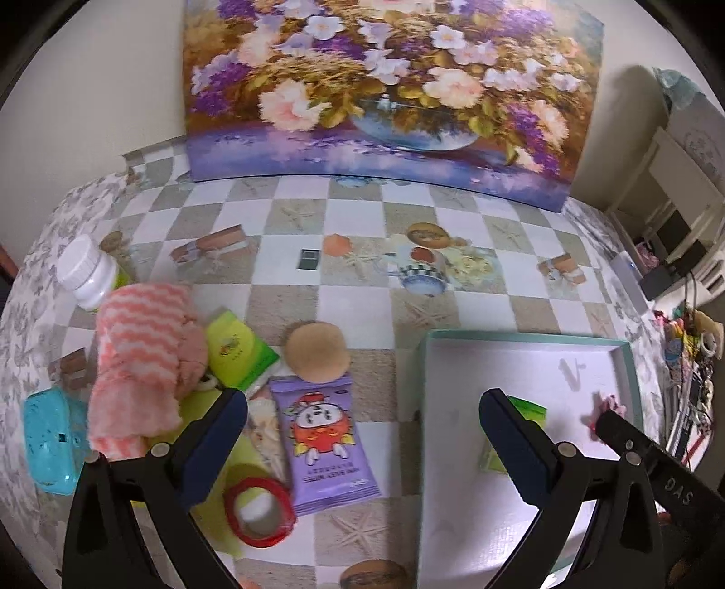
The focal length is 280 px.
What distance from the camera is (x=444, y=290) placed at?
0.876 feet

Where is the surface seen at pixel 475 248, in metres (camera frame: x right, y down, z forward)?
(0.133, -0.073, 0.298)

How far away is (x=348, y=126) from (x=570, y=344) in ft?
1.188

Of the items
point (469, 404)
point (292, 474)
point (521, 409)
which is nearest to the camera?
point (292, 474)

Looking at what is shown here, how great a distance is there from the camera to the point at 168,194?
0.311m

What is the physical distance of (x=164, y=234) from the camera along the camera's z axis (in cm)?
27.4

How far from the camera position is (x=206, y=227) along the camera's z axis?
0.282 metres

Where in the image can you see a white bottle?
(89, 272)

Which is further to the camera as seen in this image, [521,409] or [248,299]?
[248,299]

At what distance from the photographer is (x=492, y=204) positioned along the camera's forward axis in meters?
0.344

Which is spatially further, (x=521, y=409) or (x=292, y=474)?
(x=521, y=409)

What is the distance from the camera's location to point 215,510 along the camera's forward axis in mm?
142

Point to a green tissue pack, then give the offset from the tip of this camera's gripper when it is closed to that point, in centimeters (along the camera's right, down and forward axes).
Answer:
[238, 349], offset (-9.3, -0.5, 6.6)

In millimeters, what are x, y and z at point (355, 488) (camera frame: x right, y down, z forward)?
(-4, 126, 168)

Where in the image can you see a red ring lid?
(258,508)

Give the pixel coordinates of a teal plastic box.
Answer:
[48, 437]

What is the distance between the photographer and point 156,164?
1.065 ft

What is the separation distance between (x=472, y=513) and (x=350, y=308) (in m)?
0.210

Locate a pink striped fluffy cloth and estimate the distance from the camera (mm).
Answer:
(136, 358), 124 mm

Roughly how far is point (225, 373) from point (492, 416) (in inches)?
6.99

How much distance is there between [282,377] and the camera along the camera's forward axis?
215mm

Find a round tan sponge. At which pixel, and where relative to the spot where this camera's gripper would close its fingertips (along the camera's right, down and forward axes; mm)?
[317,351], offset (-33, -3, 80)

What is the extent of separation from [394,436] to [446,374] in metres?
0.068
